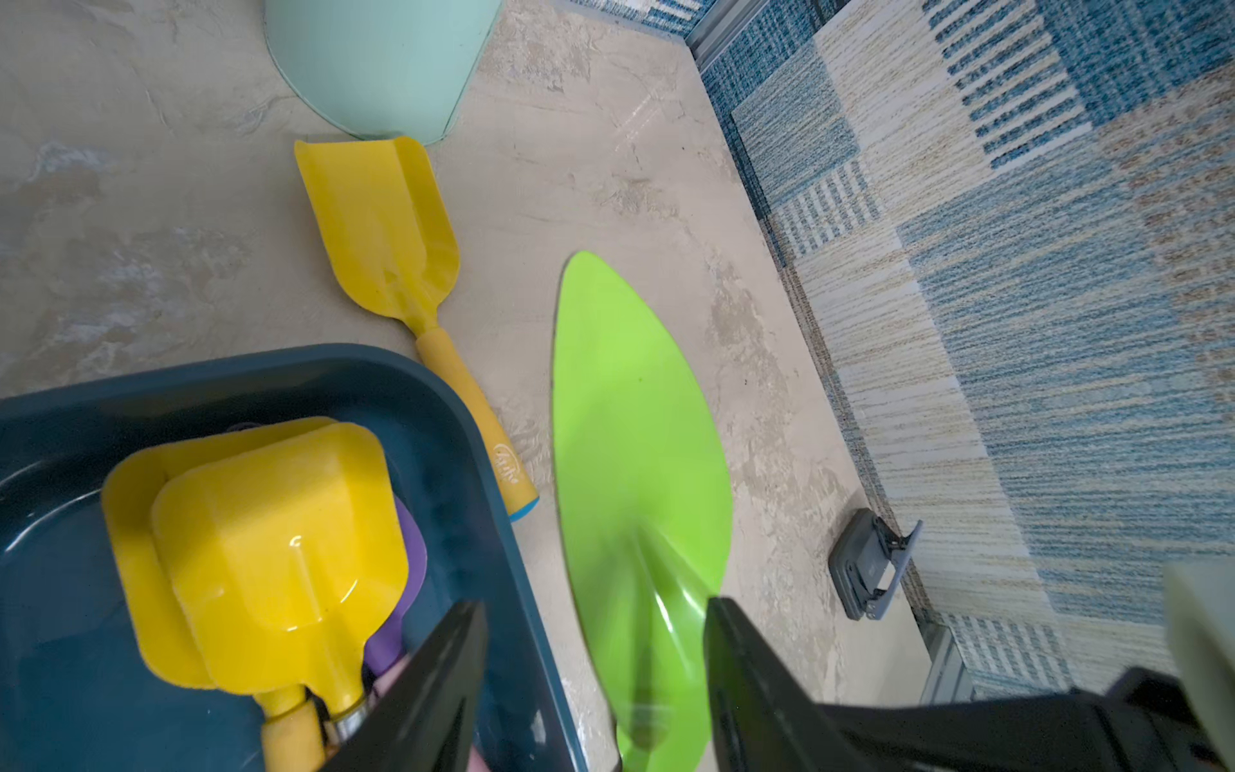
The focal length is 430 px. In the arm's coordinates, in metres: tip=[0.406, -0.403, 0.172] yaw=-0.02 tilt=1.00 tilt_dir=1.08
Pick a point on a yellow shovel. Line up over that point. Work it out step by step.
Yellow shovel: at (392, 248)
Spot straight below the gripper: (422, 588)
Error right in the picture ≈ -0.041 m
Error up in the picture ≈ 0.159 m
Picture right, in the arm's axes = (cos(yaw), sin(yaw)) = (cos(-0.02), sin(-0.02)) = (1.000, -0.020)
Picture up, in the arm's axes = (-sin(yaw), cos(yaw)) = (0.020, 1.000)
Move = error right × picture right + error up × picture up = -0.041 × (1.000, -0.020) + 0.159 × (0.020, 1.000) = (-0.038, 0.160) m
New position = tip + move = (0.406, -0.403) + (-0.038, 0.160) = (0.368, -0.243) m
Distance to move = √((-0.038)² + 0.160²) = 0.164 m
Already lined up (within 0.02 m)? 0.164 ≥ 0.02, so no
